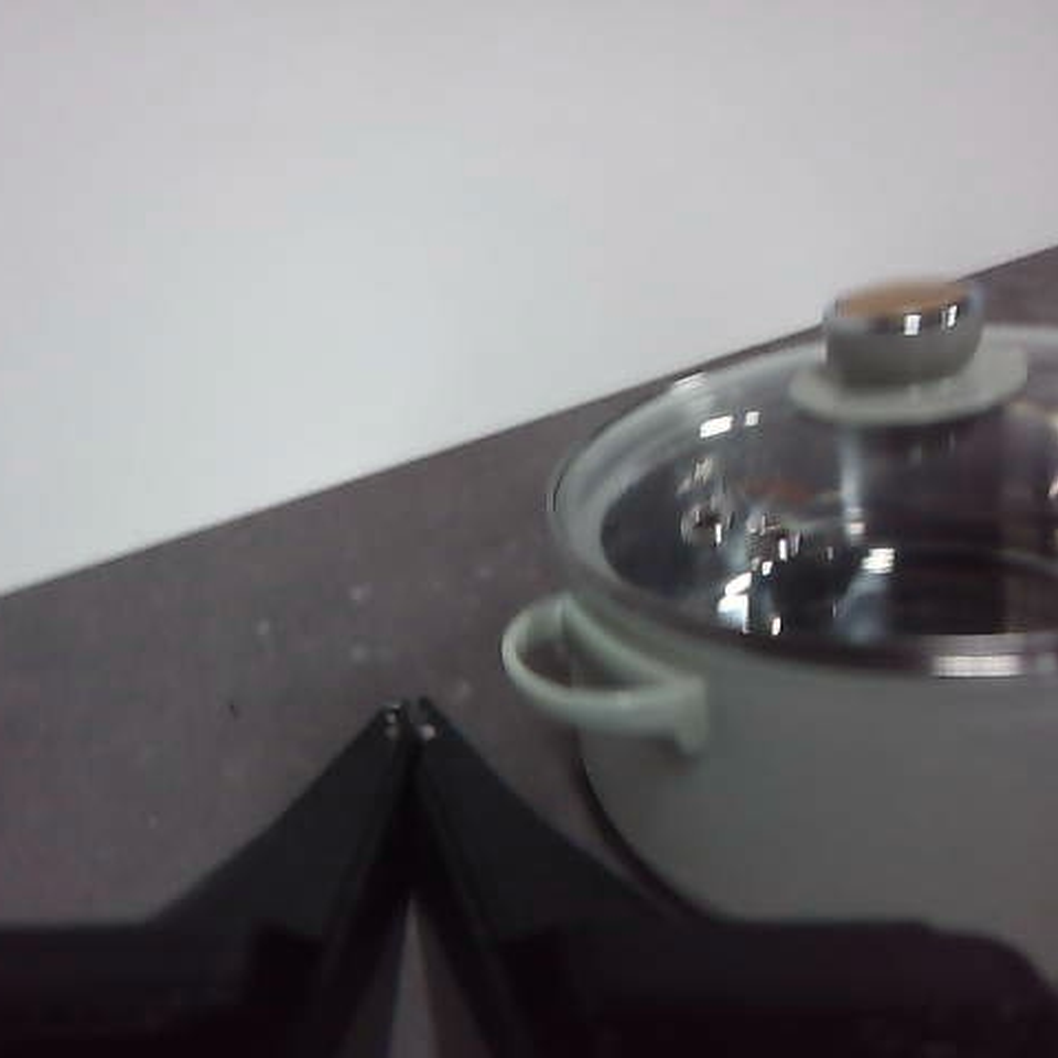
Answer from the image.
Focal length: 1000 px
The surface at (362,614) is 0.000 meters above the tabletop.
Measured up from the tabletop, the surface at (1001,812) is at 0.101 meters.
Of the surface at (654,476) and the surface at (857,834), the surface at (857,834) is lower.
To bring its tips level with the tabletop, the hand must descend 0.226 meters.
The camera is 0.305 meters above the tabletop.
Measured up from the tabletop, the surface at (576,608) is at 0.127 meters.
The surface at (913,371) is 0.181 meters above the tabletop.
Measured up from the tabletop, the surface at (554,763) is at 0.000 meters.
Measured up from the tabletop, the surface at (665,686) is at 0.125 meters.
